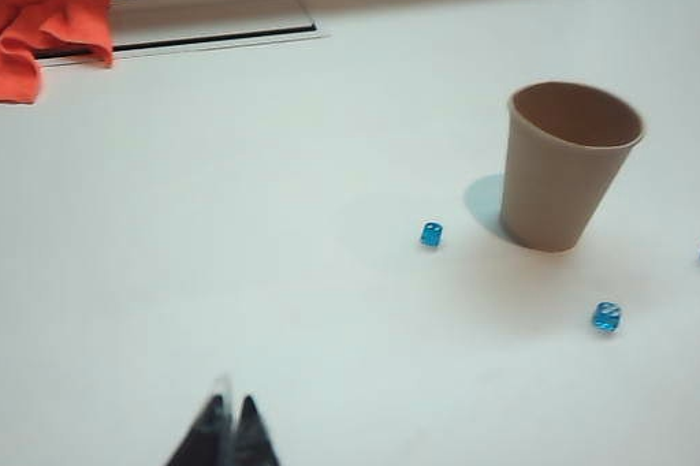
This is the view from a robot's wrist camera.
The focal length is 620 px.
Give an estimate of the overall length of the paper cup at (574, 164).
approx. 4.2 inches

